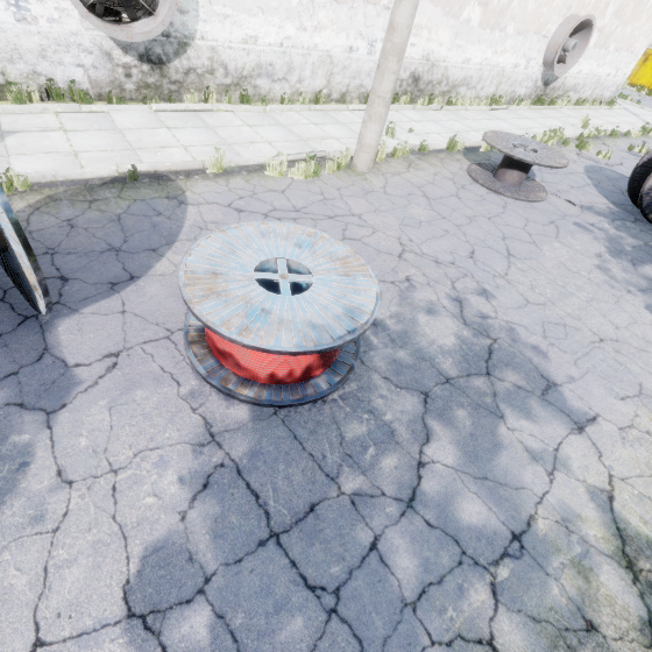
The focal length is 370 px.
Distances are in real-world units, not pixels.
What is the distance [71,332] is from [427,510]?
397cm

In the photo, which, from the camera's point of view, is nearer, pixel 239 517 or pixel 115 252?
pixel 239 517

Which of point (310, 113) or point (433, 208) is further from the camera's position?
point (310, 113)

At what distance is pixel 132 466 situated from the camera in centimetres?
310

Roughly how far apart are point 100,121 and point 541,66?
1855 centimetres

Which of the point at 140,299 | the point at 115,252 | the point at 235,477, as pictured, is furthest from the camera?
the point at 115,252

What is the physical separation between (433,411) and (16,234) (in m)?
4.16

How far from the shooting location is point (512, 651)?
111 inches

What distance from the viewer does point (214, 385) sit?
3.74 metres

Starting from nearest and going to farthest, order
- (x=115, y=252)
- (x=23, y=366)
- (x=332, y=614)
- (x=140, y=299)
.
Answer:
(x=332, y=614), (x=23, y=366), (x=140, y=299), (x=115, y=252)

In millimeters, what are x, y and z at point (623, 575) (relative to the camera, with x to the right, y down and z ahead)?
(2540, 2134, 3368)

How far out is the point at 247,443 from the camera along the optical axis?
136 inches

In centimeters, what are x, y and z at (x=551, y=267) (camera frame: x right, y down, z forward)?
(412, -109, 700)

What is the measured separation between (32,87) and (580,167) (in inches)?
590

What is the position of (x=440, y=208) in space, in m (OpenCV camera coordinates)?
(2.39, -2.46, 7.84)

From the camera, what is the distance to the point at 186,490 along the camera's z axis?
3065mm

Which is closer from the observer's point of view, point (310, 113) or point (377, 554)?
point (377, 554)

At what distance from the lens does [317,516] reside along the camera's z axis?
315 centimetres

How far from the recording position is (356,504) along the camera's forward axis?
3.29 metres

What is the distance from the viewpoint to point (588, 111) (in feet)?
65.1

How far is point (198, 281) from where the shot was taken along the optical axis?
11.6 feet

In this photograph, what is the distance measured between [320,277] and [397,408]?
163 cm

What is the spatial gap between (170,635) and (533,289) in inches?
255
